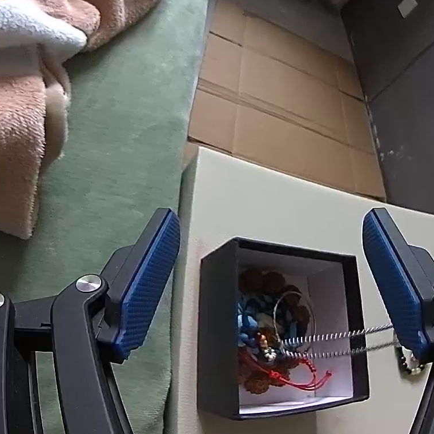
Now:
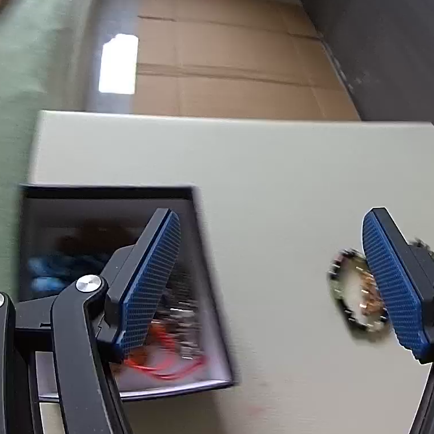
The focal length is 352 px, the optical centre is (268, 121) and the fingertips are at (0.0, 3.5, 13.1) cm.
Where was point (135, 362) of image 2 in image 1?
[280, 376]
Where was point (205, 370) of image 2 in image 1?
[327, 385]
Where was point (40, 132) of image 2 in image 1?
[197, 166]
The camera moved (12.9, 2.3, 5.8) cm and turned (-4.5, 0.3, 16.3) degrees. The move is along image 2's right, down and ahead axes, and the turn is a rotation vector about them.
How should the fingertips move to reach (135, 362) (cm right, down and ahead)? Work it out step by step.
In image 1: (280, 376)
Lens distortion: too large to triangulate
Depth ≈ 15.3 cm
Right of the camera ≈ -7.5 cm
Down from the camera ≈ 13.5 cm
From the fingertips = (right, down, depth) − fingertips = (-7.5, 13.5, 15.3) − (0.0, 3.5, 13.1) = (-7.5, 10.0, 2.2) cm
Is that point where the fingertips would close? no
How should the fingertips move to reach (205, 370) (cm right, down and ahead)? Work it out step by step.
In image 1: (327, 385)
Lens distortion: too large to triangulate
Depth ≈ 17.0 cm
Right of the camera ≈ -3.8 cm
Down from the camera ≈ 14.9 cm
From the fingertips = (right, down, depth) − fingertips = (-3.8, 14.9, 17.0) − (0.0, 3.5, 13.1) = (-3.8, 11.4, 3.9) cm
Is that point where the fingertips would close? no
